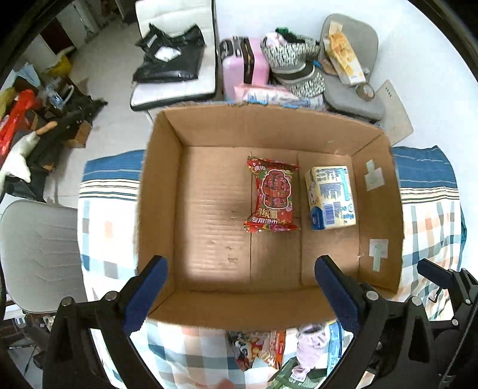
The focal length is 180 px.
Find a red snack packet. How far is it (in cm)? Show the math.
Position in the image: (272, 214)
Edge pixels: (271, 160), (271, 230)
Apparent size = 230 - 160 = 70 px
Actual size ≈ 10.1 cm
Distance = focal length · actual size / apparent size = 180 · 10.1 / 70 = 26.0 cm
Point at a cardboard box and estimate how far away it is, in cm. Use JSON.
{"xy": [231, 279], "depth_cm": 25.8}
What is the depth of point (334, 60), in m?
0.641
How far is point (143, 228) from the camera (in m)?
0.178
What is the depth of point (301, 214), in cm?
27.9
